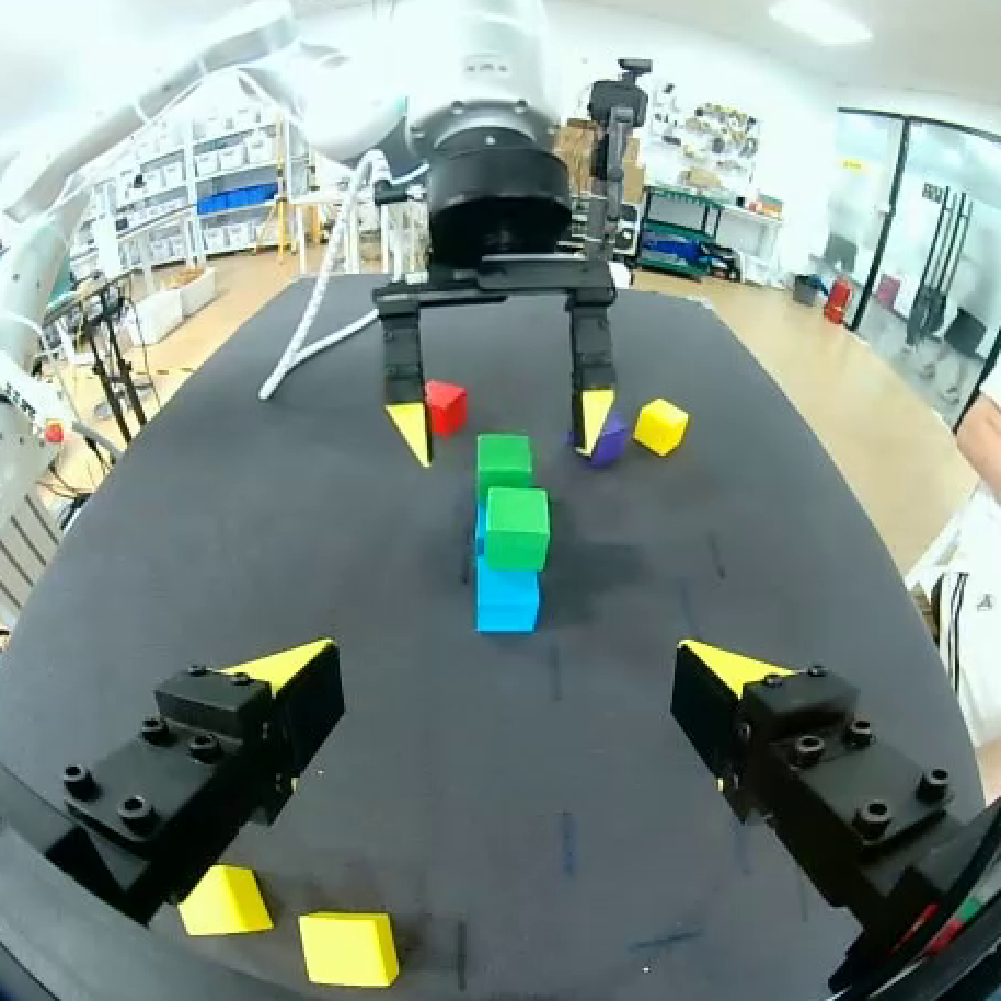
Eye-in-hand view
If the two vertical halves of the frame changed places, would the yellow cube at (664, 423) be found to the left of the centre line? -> yes
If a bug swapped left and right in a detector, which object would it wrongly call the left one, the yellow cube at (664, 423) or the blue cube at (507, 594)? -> the yellow cube
